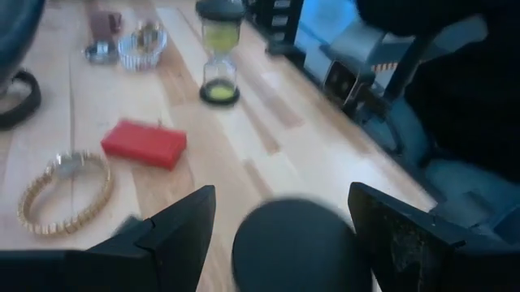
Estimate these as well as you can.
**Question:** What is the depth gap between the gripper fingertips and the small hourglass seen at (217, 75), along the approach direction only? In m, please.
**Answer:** Around 0.199 meters

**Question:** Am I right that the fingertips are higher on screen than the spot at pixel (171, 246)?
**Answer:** Yes

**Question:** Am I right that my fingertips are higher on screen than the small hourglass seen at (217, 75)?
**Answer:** No

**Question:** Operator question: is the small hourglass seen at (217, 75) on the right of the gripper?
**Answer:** No

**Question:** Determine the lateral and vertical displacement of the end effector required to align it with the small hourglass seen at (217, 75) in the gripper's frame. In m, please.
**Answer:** 0.059 meters left and 0.032 meters up

